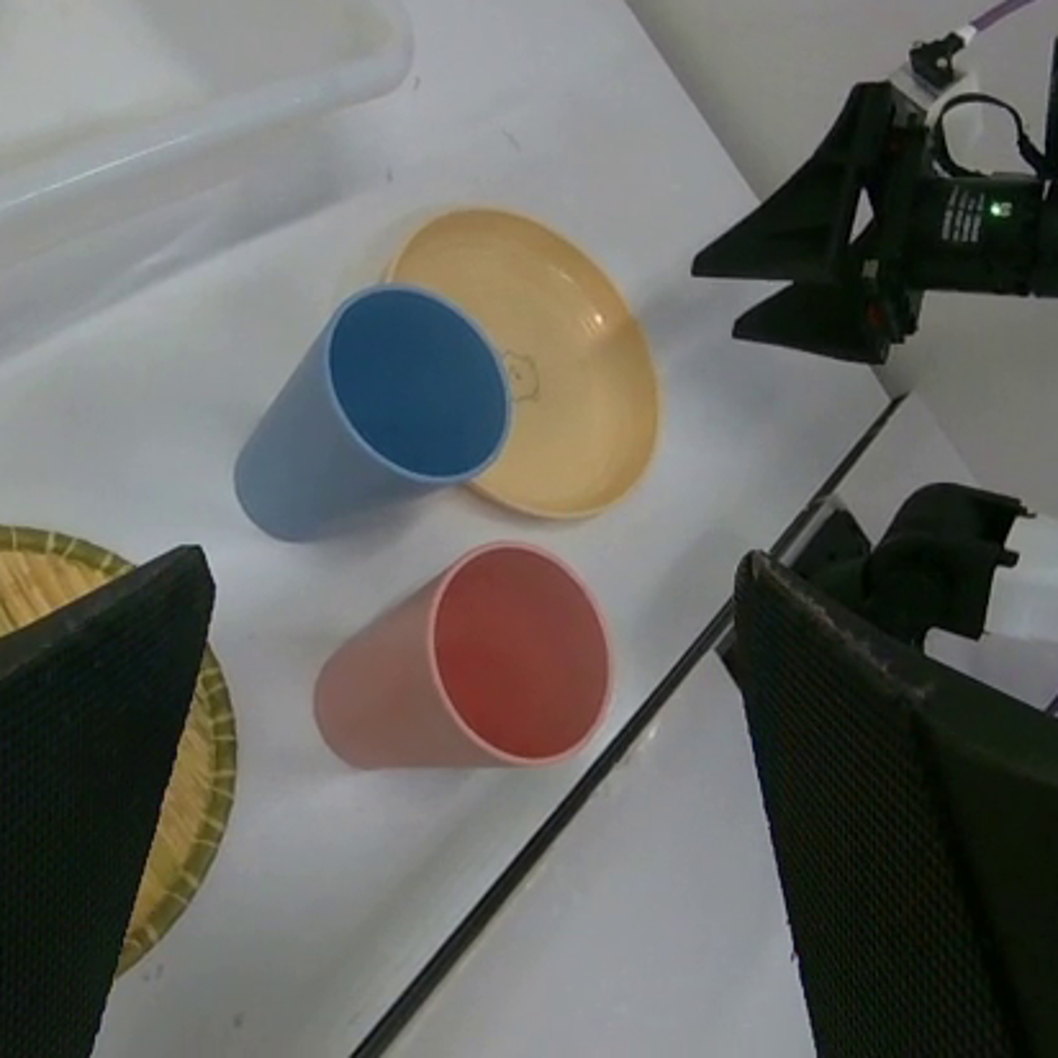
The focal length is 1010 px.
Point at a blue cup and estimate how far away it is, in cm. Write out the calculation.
Pixel: (389, 414)
Edge pixels: (305, 541), (464, 314)
Size in pixels = √((464 - 305)² + (541 - 314)²) = 277 px
Physical size ≈ 13.1 cm
Depth = focal length × physical size / size in pixels = 1010 × 13.1 / 277 = 47.8 cm
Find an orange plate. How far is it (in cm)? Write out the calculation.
Pixel: (561, 324)
Edge pixels: (478, 212), (599, 509)
Size in pixels = √((599 - 478)² + (509 - 212)²) = 321 px
Physical size ≈ 19.7 cm
Depth = focal length × physical size / size in pixels = 1010 × 19.7 / 321 = 62.0 cm
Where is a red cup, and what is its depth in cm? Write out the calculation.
Pixel: (486, 671)
Edge pixels: (335, 654), (609, 654)
Size in pixels = 609 - 335 = 274 px
Physical size ≈ 12.2 cm
Depth = focal length × physical size / size in pixels = 1010 × 12.2 / 274 = 45.0 cm
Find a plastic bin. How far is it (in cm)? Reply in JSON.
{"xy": [178, 6], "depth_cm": 54.0}
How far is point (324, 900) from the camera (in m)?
0.434
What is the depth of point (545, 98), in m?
0.735
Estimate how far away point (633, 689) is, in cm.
57.9
